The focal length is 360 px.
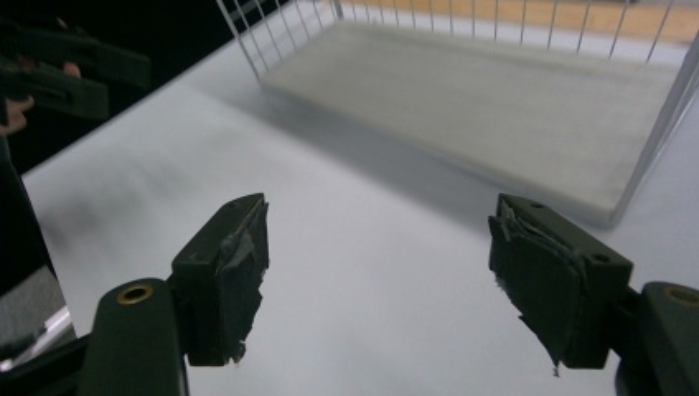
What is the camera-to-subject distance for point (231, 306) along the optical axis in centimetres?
7.4

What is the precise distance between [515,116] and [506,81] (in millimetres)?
46

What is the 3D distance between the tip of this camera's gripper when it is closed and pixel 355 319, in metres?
0.136

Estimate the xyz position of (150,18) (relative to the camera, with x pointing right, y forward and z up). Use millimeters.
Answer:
(-372, 668, 336)

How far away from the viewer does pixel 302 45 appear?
47.6 cm

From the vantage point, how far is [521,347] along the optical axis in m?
0.192

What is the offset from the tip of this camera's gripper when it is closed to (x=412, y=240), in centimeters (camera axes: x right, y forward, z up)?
(3.6, 14.1, -2.3)

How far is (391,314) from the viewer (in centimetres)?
22.4

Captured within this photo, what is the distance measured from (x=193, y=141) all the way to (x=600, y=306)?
423 millimetres

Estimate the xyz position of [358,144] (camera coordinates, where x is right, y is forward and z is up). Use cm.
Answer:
(0.9, 33.3, 4.9)

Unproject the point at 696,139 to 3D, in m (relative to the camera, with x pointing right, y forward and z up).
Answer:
(0.234, 0.241, 0.039)

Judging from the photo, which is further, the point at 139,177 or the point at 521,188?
the point at 139,177

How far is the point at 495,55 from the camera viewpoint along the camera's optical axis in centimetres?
33.5

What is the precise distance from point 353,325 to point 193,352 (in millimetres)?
166

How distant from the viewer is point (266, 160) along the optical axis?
355 millimetres

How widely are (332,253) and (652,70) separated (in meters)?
0.280

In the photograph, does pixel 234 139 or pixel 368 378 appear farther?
pixel 234 139

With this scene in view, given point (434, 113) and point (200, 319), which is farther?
point (434, 113)

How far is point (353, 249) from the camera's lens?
262 mm

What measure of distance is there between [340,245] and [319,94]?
185mm

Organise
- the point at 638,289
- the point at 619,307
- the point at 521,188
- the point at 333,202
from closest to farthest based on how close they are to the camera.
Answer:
1. the point at 619,307
2. the point at 638,289
3. the point at 521,188
4. the point at 333,202

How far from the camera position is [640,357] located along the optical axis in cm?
6.2

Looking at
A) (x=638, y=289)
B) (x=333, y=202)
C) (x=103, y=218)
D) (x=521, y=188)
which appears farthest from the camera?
(x=103, y=218)

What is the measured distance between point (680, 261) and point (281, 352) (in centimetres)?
23.8

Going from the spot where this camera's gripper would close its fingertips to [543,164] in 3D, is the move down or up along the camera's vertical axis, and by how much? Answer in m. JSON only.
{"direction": "up", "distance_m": 0.029}

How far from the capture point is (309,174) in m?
0.326

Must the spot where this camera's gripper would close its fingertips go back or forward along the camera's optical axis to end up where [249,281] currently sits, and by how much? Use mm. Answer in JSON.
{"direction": "back", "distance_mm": 29}
